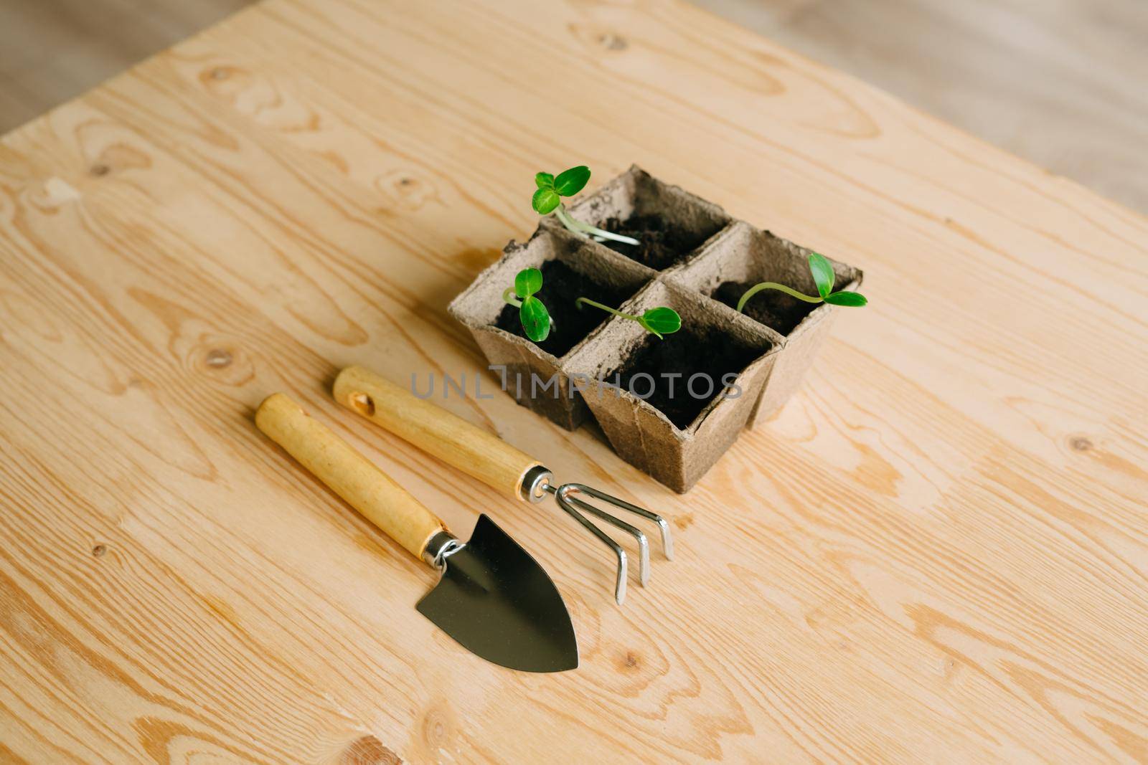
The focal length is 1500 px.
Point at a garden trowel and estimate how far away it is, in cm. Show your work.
Position in the image: (471, 570)
Edges: (264, 401), (574, 667)
Span in the image = √((574 - 264)² + (667 - 401)²) = 408 px
Actual span ≈ 18.4 cm
Depth = focal length × actual span / span in the image = 1500 × 18.4 / 408 = 67.6 cm
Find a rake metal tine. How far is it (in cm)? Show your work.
Position in the image: (600, 535)
Edges: (550, 485), (625, 599)
Span in the image = √((625 - 550)² + (599 - 485)²) = 136 px
Actual span ≈ 6.1 cm
Depth = focal length × actual span / span in the image = 1500 × 6.1 / 136 = 67.3 cm
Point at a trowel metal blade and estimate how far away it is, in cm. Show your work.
Position in the image: (502, 604)
Edges: (450, 556), (571, 669)
Span in the image = √((571 - 450)² + (669 - 556)²) = 166 px
Actual span ≈ 7.4 cm
Depth = focal length × actual span / span in the image = 1500 × 7.4 / 166 = 66.9 cm
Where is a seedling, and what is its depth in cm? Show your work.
Position in the image: (819, 280)
Edges: (745, 290), (864, 295)
Span in the image = √((864 - 745)² + (295 - 290)²) = 119 px
Actual span ≈ 5.2 cm
Depth = focal length × actual span / span in the image = 1500 × 5.2 / 119 = 65.5 cm
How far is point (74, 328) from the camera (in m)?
0.789
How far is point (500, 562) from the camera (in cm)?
68.2
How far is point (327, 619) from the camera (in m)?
0.674
